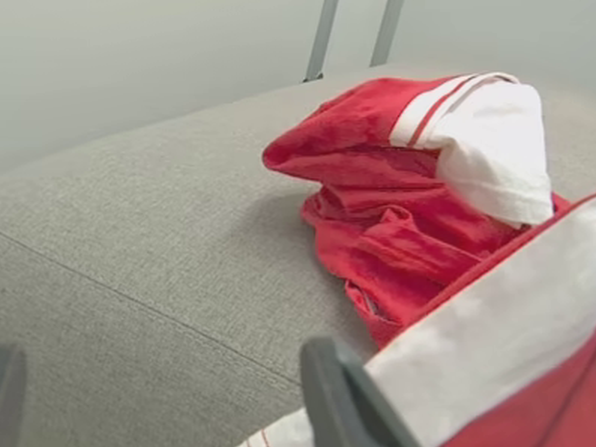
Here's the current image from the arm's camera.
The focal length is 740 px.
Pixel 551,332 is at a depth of 19 cm.
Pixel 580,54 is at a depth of 141 cm.
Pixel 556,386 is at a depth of 18 cm.
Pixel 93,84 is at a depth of 101 cm.
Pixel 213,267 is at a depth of 43 cm.
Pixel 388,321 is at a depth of 38 cm.
